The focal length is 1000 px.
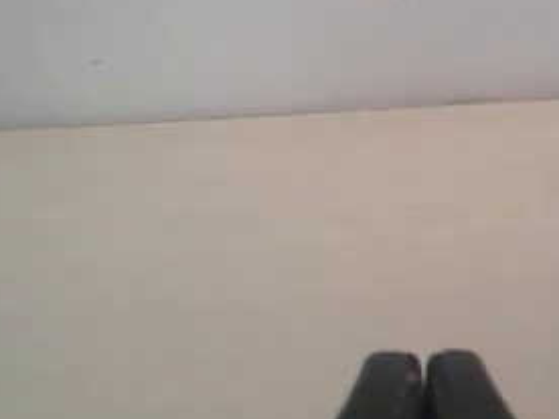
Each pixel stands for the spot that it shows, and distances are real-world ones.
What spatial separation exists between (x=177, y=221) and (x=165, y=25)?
166 millimetres

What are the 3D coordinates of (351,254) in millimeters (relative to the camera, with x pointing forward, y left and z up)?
(544, -39, -24)

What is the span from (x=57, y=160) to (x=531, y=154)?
0.998 feet

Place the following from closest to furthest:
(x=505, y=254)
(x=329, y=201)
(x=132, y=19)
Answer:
(x=505, y=254), (x=329, y=201), (x=132, y=19)

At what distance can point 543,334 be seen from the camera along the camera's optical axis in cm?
47.0

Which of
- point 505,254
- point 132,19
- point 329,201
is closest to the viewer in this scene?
point 505,254

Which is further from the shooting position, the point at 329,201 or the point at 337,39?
the point at 337,39

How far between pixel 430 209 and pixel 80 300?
0.199m

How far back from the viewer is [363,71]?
2.304ft

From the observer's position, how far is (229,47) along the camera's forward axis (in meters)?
0.694

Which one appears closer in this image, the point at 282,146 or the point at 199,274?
the point at 199,274

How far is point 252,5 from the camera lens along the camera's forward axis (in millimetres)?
674

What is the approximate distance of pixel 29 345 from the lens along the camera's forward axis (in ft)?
1.620

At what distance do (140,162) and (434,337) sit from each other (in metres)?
0.259

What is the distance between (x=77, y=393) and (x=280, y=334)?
9.3cm

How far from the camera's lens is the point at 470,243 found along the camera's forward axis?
54.3 cm

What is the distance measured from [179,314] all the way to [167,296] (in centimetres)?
1.8

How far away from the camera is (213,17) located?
0.681 metres

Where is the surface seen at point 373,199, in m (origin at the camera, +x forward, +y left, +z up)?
(0.595, -0.056, 0.006)

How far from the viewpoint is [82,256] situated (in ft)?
1.834

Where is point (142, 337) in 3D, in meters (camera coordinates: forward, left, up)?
(0.493, 0.063, -0.060)

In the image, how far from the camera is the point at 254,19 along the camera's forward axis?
0.681 metres
